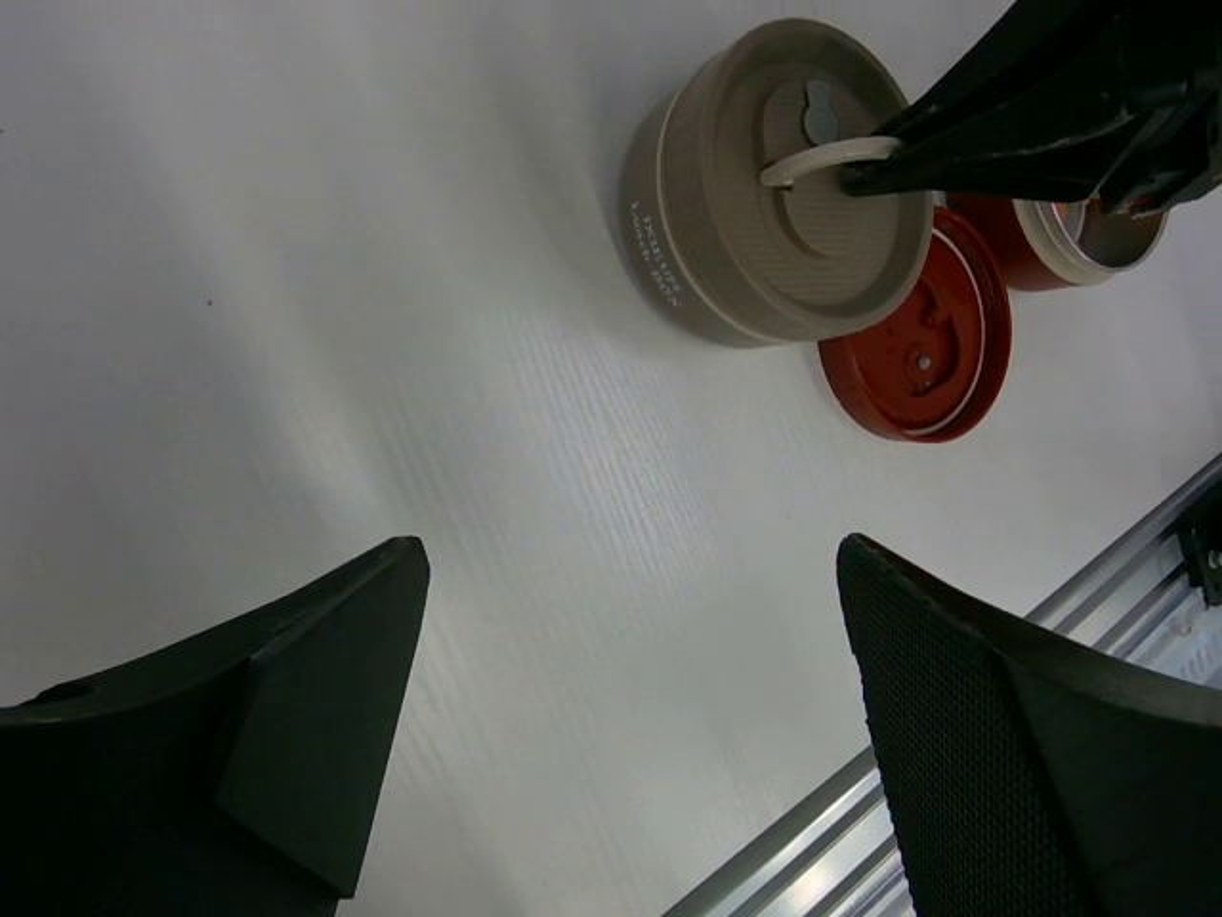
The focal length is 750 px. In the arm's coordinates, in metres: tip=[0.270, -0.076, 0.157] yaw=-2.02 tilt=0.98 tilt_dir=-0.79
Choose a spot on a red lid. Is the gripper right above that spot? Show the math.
Red lid: at (919, 377)
Spot straight below the gripper: (461, 520)
Error right in the picture ≈ 0.231 m
Error up in the picture ≈ 0.066 m
Picture right, in the arm's axes = (cos(yaw), sin(yaw)) = (cos(-2.02), sin(-2.02)) = (-0.434, -0.901)
Picture up, in the arm's axes = (-sin(yaw), cos(yaw)) = (0.901, -0.434)
Move = error right · picture right + error up · picture up = 0.231 · (-0.434, -0.901) + 0.066 · (0.901, -0.434) = (-0.041, -0.237) m
New position = tip + move = (0.270, -0.076) + (-0.041, -0.237) = (0.229, -0.313) m
Distance to move = √((-0.041)² + (-0.237)²) = 0.241 m
Lined up (within 0.02 m)? 0.241 ≥ 0.02, so no
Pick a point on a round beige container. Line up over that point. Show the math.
Round beige container: at (757, 266)
Spot straight below the gripper: (461, 520)
Error right in the picture ≈ 0.091 m
Error up in the picture ≈ 0.090 m
Picture right, in the arm's axes = (cos(yaw), sin(yaw)) = (cos(-2.02), sin(-2.02)) = (-0.434, -0.901)
Picture up, in the arm's axes = (-sin(yaw), cos(yaw)) = (0.901, -0.434)
Move = error right · picture right + error up · picture up = 0.091 · (-0.434, -0.901) + 0.090 · (0.901, -0.434) = (0.042, -0.121) m
New position = tip + move = (0.270, -0.076) + (0.042, -0.121) = (0.312, -0.197) m
Distance to move = √(0.042² + (-0.121)²) = 0.128 m
Lined up to begin with (within 0.02 m)? 0.128 ≥ 0.02, so no
